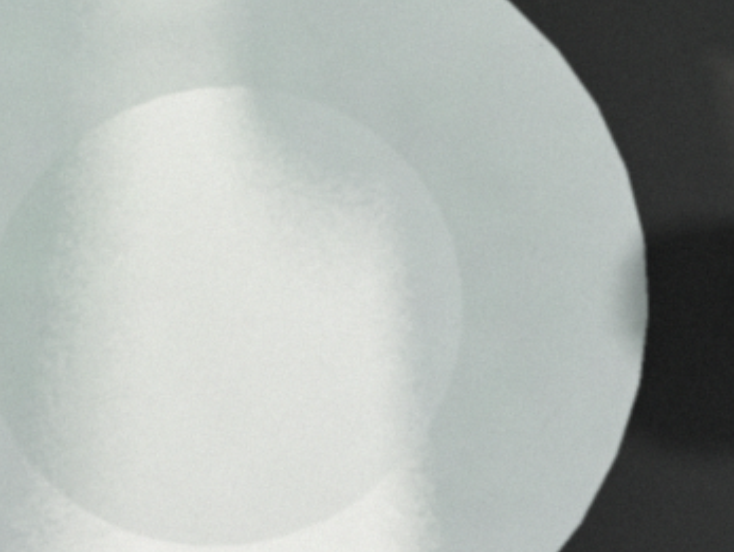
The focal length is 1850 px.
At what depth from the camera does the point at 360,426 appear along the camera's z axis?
1.865ft

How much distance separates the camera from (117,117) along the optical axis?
1.993 ft

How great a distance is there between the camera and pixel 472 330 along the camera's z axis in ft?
1.887

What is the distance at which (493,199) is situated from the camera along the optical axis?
0.585 metres

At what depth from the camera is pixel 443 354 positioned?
57.4cm

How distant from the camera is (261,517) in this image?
56.1 cm

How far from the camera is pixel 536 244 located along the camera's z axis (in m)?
0.576

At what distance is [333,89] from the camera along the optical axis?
60.4 centimetres
